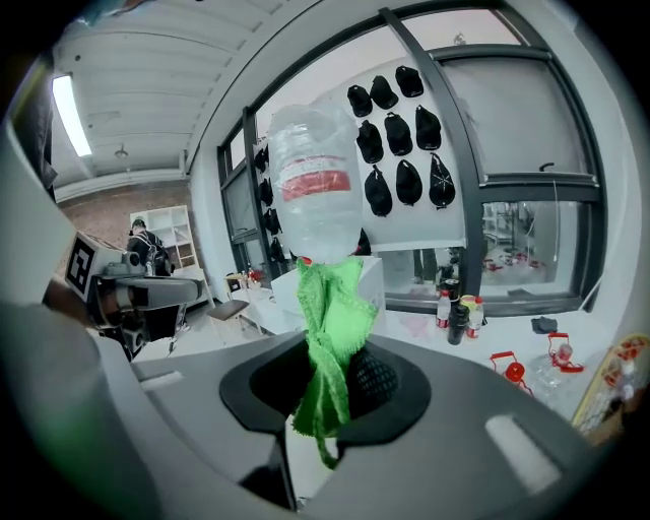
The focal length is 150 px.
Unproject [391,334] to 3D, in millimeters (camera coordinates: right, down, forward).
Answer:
(340, 407, 720)

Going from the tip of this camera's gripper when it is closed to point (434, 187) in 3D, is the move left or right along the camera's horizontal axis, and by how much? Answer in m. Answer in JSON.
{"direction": "right", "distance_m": 0.549}

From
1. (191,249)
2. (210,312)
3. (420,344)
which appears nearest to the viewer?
(420,344)

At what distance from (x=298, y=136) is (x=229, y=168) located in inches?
93.61

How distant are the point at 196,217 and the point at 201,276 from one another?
3.580ft

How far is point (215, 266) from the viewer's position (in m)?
2.072

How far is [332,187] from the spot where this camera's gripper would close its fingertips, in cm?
35.2

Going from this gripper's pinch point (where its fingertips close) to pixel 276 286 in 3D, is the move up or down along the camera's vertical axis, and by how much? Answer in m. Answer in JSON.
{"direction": "down", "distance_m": 0.046}

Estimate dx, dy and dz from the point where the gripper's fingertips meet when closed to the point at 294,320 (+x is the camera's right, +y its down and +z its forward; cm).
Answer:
(-10.0, 15.6, 37.4)

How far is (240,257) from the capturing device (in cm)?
221.8

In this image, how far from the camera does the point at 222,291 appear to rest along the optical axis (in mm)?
2165

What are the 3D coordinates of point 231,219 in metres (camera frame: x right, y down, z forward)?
(-1.427, -0.557, 2.048)

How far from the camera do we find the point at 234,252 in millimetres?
2157

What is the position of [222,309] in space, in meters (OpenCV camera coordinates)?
(-1.027, 0.517, 1.312)

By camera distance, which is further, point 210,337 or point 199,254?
point 199,254

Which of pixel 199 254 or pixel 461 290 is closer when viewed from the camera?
pixel 461 290

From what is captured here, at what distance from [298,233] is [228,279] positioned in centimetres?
170.3

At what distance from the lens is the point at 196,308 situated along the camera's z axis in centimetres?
229.7

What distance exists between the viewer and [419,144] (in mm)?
635

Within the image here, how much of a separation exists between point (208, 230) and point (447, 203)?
2.700 meters

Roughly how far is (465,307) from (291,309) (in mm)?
702

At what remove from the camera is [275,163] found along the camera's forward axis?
395 millimetres

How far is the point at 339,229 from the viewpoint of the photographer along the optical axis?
0.392 m

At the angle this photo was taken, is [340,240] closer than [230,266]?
Yes

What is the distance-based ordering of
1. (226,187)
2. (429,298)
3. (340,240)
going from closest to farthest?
(340,240) < (429,298) < (226,187)

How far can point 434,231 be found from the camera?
2.399 ft

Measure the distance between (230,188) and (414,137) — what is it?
2.239 m
